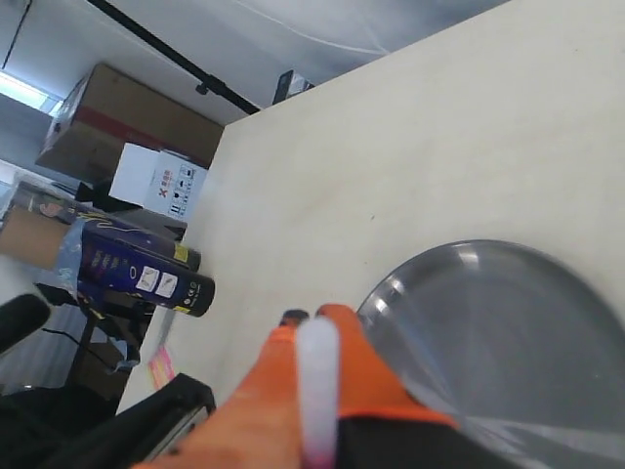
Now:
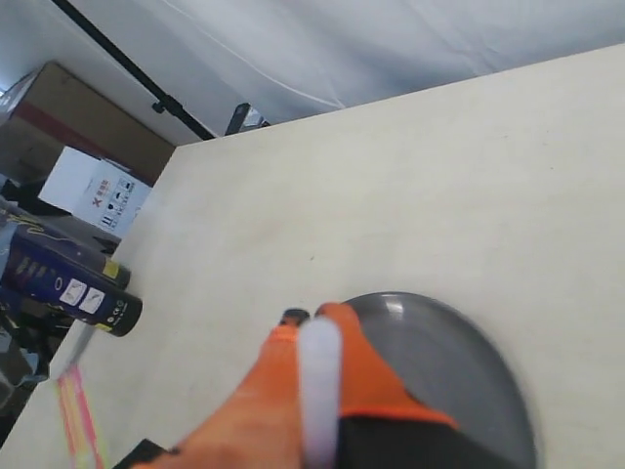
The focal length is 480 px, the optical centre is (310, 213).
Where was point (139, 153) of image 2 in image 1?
[194, 140]
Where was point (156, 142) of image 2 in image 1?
[208, 126]
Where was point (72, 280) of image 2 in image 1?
[145, 268]
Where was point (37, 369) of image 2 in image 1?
[128, 355]
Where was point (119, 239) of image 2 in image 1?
[186, 225]
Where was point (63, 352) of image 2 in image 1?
[151, 337]
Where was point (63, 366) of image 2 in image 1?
[153, 350]
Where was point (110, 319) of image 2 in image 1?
[187, 301]
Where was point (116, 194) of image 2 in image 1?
[180, 183]
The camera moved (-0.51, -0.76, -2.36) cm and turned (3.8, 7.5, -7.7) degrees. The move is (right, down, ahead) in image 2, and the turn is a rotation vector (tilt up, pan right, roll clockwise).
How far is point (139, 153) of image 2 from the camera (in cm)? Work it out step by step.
In image 1: (194, 140)
Lens distortion: small
Without the rotation = (194, 140) rotated by (-3.8, -7.5, 7.7) degrees = (136, 150)
Shift in x = 136 - 139 = -3 px, too small to triangulate
Estimated depth ≈ 181.3 cm
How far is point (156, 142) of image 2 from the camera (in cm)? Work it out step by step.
In image 1: (208, 126)
Lens distortion: small
Without the rotation = (208, 126) rotated by (-3.8, -7.5, 7.7) degrees = (153, 139)
Shift in x = 153 - 156 = -3 px, too small to triangulate
Estimated depth ≈ 186.4 cm
